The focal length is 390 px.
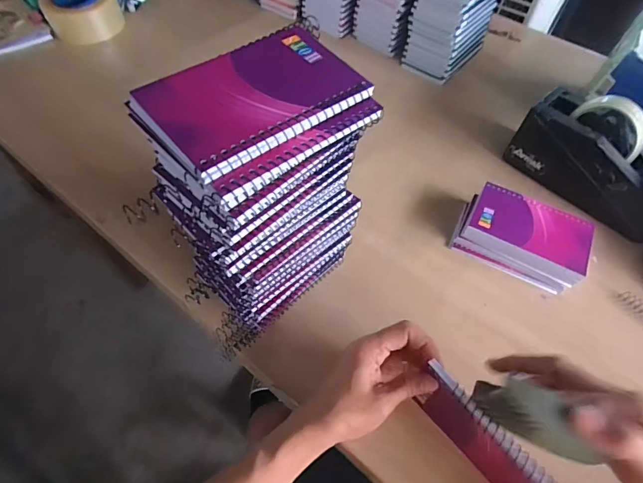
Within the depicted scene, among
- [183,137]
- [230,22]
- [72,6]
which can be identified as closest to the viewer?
[183,137]

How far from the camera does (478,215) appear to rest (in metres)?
0.46

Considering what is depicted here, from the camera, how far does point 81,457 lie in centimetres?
121.6

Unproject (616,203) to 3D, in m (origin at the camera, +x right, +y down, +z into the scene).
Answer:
(0.373, -0.048, 0.488)

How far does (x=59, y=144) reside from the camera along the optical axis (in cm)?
65.4

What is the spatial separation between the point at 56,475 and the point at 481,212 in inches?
56.50

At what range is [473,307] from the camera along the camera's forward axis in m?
0.43

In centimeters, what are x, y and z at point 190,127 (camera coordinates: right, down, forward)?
(-7.3, -6.3, 21.5)

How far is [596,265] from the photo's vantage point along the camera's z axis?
1.557 ft

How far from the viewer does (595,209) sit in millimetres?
515

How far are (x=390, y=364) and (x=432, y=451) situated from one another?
0.266 feet

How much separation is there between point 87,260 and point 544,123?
1574 millimetres

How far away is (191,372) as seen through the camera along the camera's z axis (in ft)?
4.11

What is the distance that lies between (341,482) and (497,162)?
19.38 inches

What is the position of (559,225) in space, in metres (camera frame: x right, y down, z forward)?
(0.279, -0.018, 0.452)

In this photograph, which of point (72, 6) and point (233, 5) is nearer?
point (72, 6)

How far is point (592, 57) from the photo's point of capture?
0.73m

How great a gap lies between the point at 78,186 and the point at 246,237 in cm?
38.8

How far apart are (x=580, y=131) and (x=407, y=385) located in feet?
1.26

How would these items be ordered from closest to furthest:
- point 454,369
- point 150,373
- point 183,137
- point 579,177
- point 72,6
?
1. point 183,137
2. point 454,369
3. point 579,177
4. point 72,6
5. point 150,373

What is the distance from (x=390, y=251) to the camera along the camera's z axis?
0.47 meters

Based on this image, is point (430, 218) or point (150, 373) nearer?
point (430, 218)

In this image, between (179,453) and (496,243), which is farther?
(179,453)
